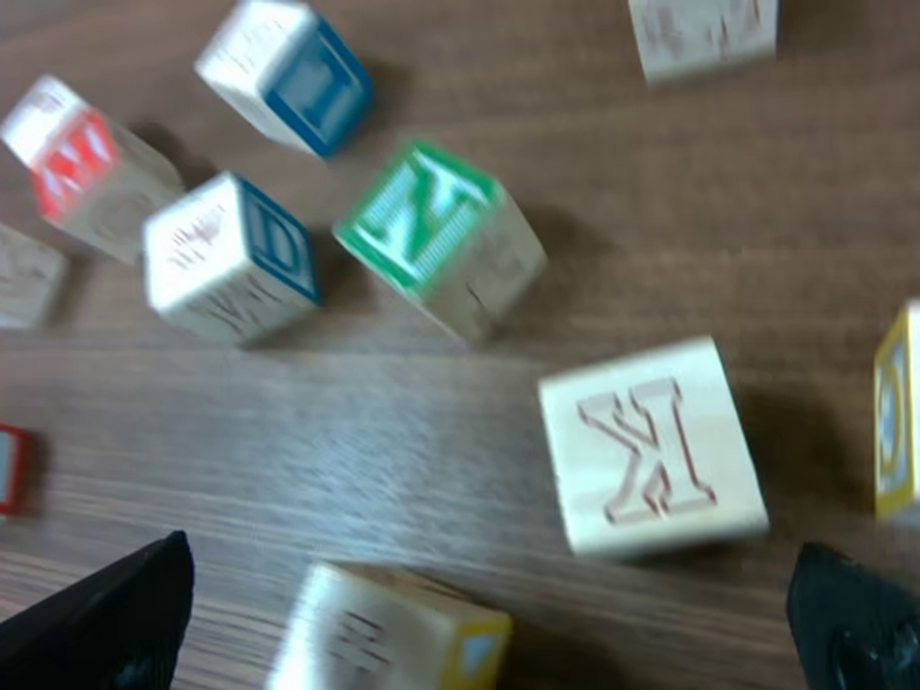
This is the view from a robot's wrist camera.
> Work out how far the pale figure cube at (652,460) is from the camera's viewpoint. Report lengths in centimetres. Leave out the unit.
9.7
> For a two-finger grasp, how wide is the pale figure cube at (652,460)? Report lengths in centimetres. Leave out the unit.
2.9
